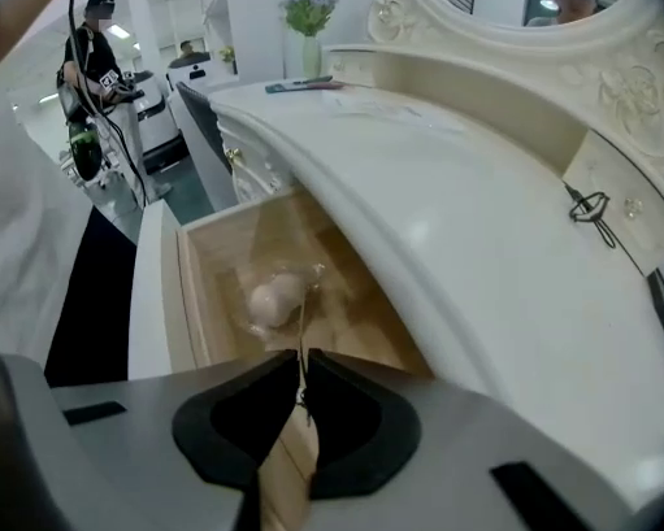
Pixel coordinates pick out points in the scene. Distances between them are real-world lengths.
Judging from the image, how far is the point at 168,118 from the point at 430,126? Tell me briefly.

Roughly 257.0 centimetres in a straight line.

I'm checking: the point at 231,105 further than 16 centimetres from the camera? Reply YES or NO.

YES.

Please report how much more distance separates the camera from the point at 168,118 than from the point at 319,218. Tell me briefly.

That's about 110.4 centimetres.

Would you say the point at 399,352 lies more than 30 centimetres from where the camera is? Reply YES or NO.

NO.

Give the 3D distance separating the point at 319,218 and the point at 231,105. Tell me briefly.

About 22.2 centimetres.

